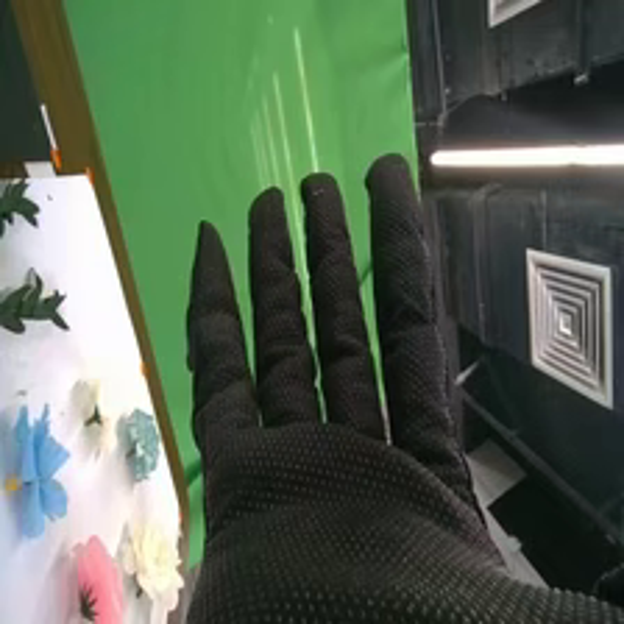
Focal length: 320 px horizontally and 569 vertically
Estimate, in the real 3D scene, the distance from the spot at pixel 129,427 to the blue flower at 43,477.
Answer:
15.9 cm
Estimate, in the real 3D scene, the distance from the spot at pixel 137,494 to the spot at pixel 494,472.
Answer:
350.2 cm
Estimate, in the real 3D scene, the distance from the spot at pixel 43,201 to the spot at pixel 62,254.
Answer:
3.3 cm
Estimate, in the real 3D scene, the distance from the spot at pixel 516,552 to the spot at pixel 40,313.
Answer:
330.3 cm
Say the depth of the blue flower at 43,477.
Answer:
23.1 cm
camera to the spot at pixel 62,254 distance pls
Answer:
32.5 cm
